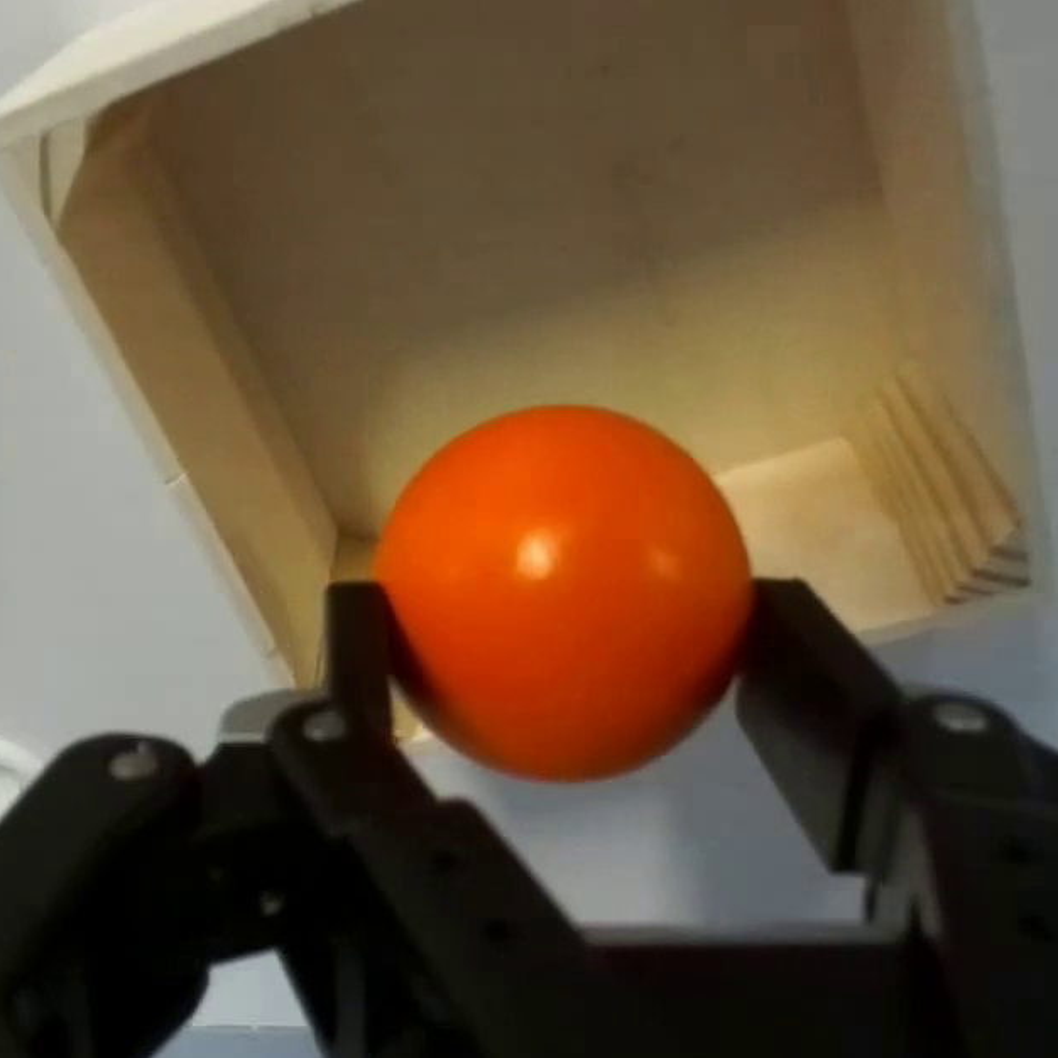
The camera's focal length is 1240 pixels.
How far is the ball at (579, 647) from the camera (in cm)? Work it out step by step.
Actual span ≈ 4.9 cm
Edge pixels: (524, 409), (609, 777)
Span in the image = √((609 - 524)² + (777 - 409)²) = 378 px
Distance from the camera = focal length × actual span / span in the image = 1240 × 4.9 / 378 = 16.1 cm
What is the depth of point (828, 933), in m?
0.10
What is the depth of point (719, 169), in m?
0.23
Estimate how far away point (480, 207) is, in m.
0.23
